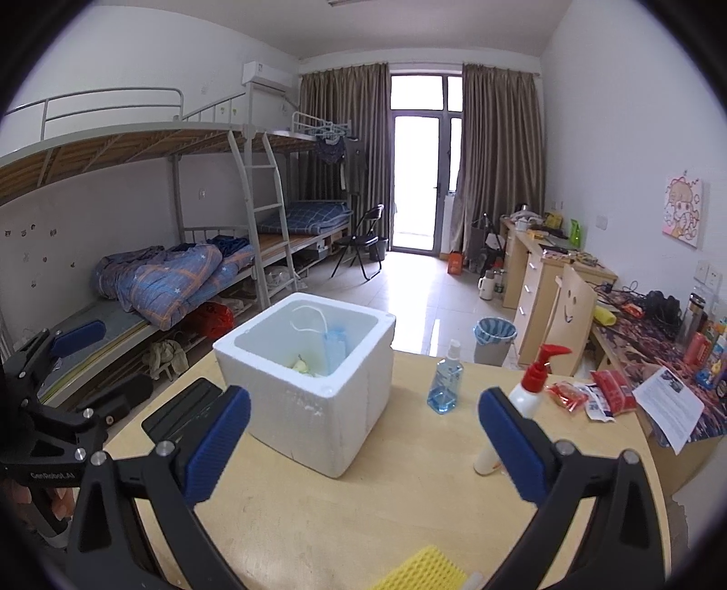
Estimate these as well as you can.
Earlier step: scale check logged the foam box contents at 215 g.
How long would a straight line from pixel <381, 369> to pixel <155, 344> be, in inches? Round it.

66 inches.

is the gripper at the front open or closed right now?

Open, jaws wide apart

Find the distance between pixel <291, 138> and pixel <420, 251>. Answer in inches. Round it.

90 inches.

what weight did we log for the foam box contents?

The logged weight was 215 g.

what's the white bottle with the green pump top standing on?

The pale table, but its pump top is red

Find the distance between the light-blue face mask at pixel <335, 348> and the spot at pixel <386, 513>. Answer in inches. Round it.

9 inches.

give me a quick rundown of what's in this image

A dorm-style room with metal bunk beds on the left, desks along the right wall, a glass door between curtains at the back, and a pale wooden table in front holding a white foam box and some bottles.

